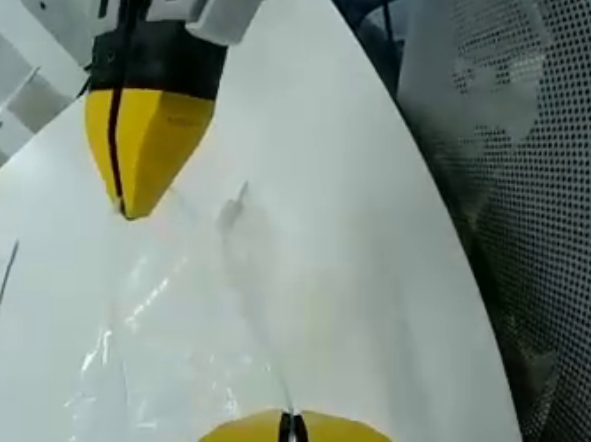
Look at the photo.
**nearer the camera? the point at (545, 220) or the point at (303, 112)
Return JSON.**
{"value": "point at (545, 220)"}

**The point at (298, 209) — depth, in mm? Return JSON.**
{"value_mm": 271}

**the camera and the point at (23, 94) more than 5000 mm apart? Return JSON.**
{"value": false}

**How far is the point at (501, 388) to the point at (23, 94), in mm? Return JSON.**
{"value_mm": 3787}

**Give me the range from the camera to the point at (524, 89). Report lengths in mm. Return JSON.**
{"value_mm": 165}

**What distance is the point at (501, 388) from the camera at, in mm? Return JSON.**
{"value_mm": 151}

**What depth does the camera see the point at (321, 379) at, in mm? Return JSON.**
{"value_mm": 195}

